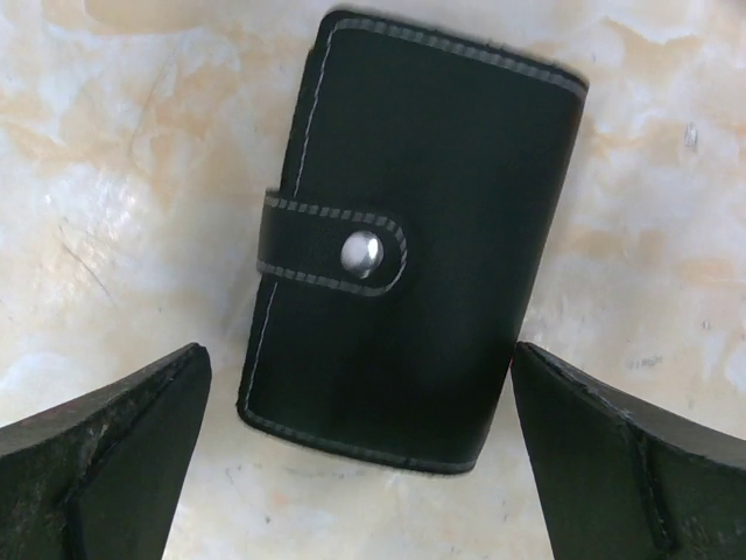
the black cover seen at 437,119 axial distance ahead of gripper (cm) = 2.3
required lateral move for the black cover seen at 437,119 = right
